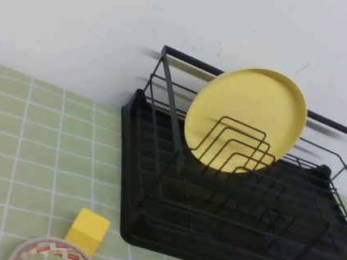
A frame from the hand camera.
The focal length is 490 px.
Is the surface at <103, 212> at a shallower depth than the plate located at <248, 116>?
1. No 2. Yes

2

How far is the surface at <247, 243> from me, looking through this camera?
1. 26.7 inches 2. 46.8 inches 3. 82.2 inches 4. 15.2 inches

1

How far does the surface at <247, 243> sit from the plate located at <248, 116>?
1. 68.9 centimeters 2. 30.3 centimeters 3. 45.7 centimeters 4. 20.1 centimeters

4

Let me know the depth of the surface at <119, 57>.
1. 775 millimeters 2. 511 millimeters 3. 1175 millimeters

1

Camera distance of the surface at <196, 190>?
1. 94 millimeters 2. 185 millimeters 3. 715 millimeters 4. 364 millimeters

3

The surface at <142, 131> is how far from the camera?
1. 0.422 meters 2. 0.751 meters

2

